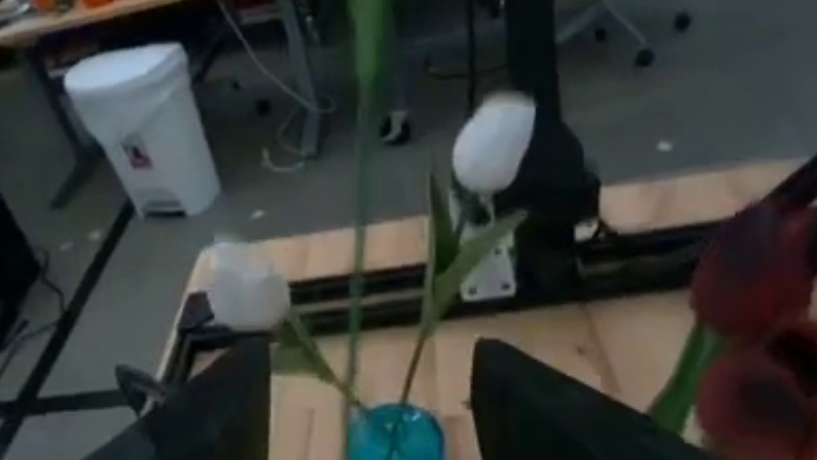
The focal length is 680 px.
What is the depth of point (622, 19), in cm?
298.7
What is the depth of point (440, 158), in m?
2.597
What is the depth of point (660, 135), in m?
2.349
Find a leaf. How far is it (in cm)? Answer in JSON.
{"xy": [479, 246], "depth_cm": 36.3}
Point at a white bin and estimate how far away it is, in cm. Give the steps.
Location: (127, 85)
Edges: (120, 51), (162, 214)
Span in the image = √((162 − 120)² + (214 − 51)²) = 168 px
True span ≈ 63.4 cm
Distance from the camera = focal length × true span / span in the image = 680 × 63.4 / 168 = 256.6 cm
